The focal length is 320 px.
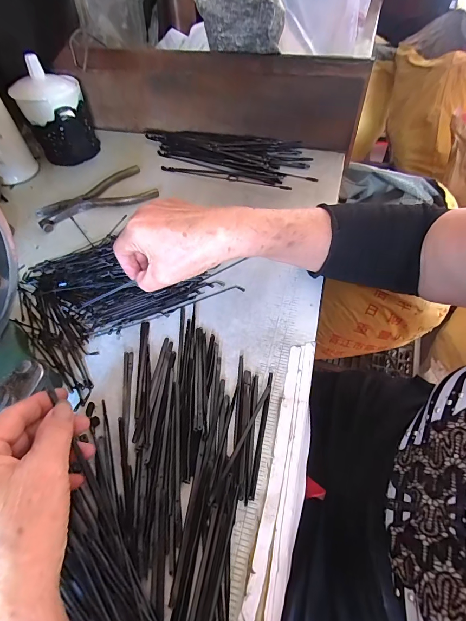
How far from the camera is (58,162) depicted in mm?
503

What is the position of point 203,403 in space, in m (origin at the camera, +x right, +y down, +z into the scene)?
(-0.025, 0.078, 0.269)

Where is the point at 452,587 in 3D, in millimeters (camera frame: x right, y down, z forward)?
(122, 154, 179)

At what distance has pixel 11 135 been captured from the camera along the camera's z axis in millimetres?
458

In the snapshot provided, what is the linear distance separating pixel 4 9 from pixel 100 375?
474 millimetres

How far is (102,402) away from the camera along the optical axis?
277 mm

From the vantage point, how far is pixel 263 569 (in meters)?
0.20

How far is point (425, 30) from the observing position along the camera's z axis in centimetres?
126.8

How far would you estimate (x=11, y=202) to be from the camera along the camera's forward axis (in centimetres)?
46.2

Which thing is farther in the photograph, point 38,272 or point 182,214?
point 38,272

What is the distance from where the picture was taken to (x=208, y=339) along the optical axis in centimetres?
30.9

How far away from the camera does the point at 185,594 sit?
201mm

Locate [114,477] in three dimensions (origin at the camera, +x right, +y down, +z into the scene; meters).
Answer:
(-0.089, 0.126, 0.241)

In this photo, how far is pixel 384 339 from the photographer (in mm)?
686

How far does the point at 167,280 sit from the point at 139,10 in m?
0.63

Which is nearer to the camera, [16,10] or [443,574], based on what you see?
[443,574]

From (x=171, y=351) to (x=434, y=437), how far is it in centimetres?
22.2

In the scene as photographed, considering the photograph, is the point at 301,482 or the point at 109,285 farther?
the point at 109,285

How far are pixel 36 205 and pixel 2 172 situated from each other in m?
0.09

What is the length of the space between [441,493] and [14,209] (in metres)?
0.56

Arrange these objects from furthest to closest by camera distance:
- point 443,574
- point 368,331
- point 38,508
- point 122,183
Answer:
point 368,331, point 122,183, point 443,574, point 38,508

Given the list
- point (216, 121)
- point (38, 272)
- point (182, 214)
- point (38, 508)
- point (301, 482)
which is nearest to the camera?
point (38, 508)

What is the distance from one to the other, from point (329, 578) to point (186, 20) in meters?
0.81
